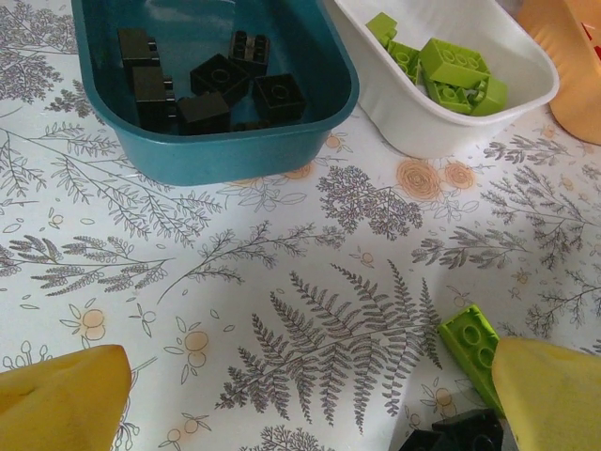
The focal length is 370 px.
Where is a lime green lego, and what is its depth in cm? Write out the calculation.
Position in the image: (489, 99)
Edges: (470, 100), (506, 91)
Apparent span = √((506 - 470)² + (100 - 91)²) = 37 px
True span ≈ 3.3 cm
Distance = focal length · true span / apparent span = 370 · 3.3 / 37 = 33.0 cm
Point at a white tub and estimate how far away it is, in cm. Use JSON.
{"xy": [423, 129], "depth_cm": 27.3}
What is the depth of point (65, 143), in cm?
24.5
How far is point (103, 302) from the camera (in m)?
0.21
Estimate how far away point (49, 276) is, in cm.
20.6
